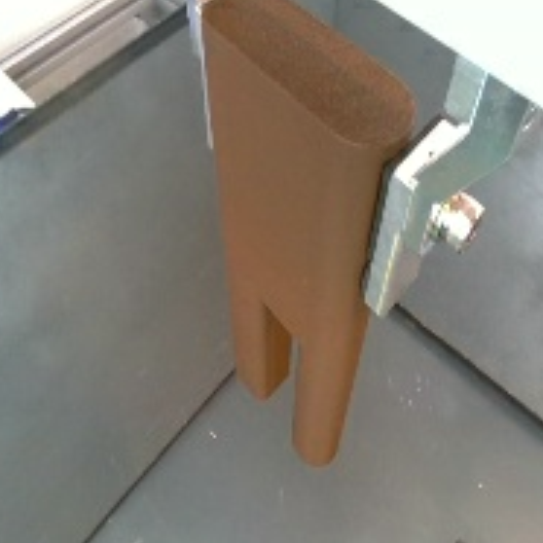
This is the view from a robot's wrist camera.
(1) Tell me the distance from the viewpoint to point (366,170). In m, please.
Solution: ~0.110 meters
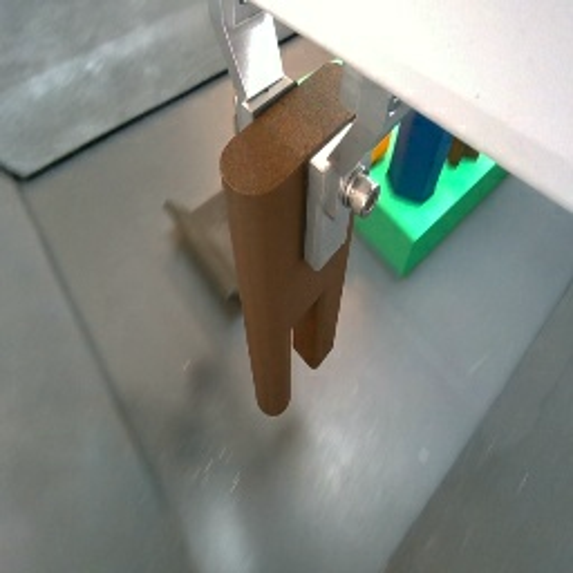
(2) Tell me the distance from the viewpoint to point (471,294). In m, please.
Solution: ~0.372 meters
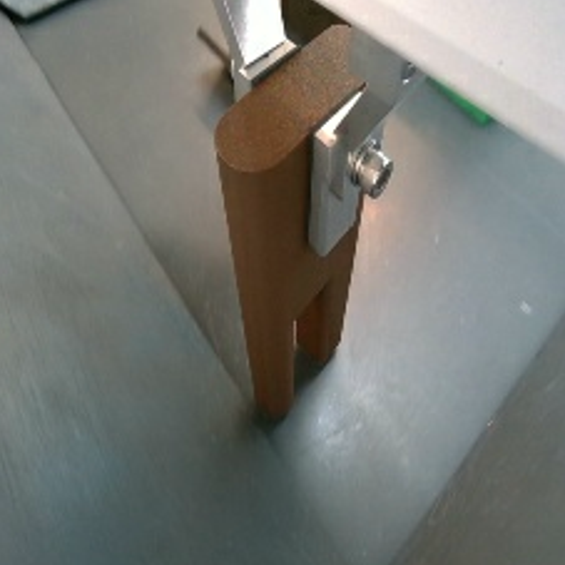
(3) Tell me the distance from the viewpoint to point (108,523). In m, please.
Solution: ~0.143 meters
